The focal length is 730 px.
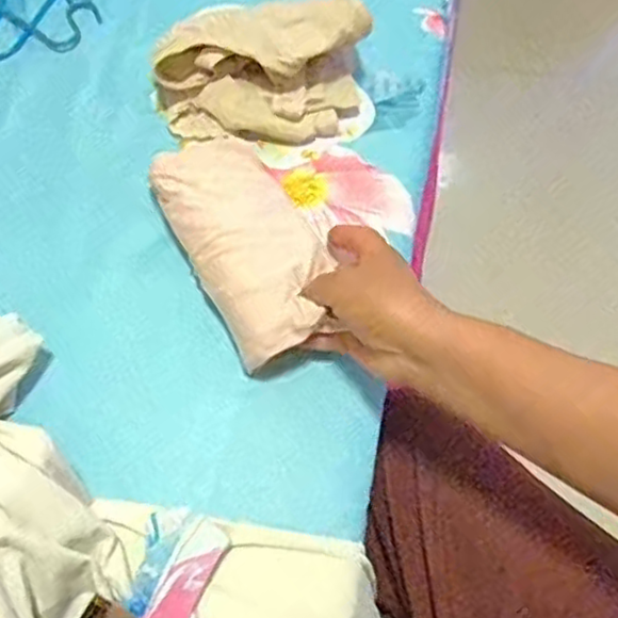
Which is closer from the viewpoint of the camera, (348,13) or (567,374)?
(567,374)

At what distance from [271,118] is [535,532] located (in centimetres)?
35.8

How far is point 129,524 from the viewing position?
17.32 inches

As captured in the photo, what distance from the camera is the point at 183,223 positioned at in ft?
1.673

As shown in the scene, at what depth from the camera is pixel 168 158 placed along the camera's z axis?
52.8 centimetres

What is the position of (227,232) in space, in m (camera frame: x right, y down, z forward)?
(-0.057, -0.053, 0.501)

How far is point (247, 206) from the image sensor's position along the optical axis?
1.687ft

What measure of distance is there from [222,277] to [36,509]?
0.602 ft

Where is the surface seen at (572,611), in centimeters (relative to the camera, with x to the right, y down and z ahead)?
(15.9, 18.2, 45.7)

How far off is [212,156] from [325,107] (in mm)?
110

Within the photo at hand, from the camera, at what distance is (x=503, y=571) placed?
48.2 cm

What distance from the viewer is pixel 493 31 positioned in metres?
1.613

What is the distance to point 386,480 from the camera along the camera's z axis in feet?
1.709

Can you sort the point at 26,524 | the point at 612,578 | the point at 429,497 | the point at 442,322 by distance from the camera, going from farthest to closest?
the point at 429,497 → the point at 612,578 → the point at 442,322 → the point at 26,524

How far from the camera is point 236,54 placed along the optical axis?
1.870 ft

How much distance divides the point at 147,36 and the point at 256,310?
32.2 cm

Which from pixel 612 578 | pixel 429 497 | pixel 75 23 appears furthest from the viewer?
pixel 75 23

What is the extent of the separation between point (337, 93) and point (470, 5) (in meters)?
1.146

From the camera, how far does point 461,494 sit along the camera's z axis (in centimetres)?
50.2

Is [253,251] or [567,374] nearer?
[567,374]

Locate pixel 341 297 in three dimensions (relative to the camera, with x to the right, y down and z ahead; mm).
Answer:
(19, -7, 443)

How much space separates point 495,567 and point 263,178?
308 mm

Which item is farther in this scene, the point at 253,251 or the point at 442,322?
the point at 253,251
